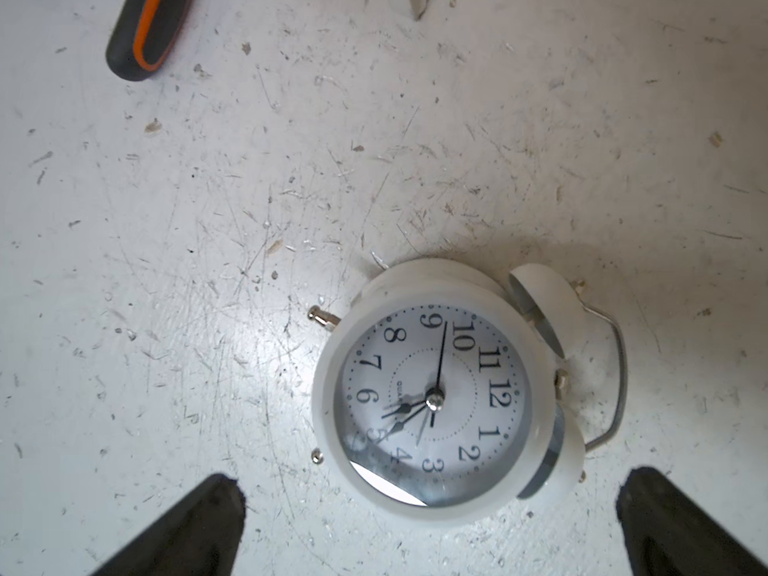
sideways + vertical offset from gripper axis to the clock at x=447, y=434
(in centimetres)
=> Right 0.8 centimeters and down 2.2 centimeters.
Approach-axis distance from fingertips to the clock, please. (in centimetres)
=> 3.9 centimeters.
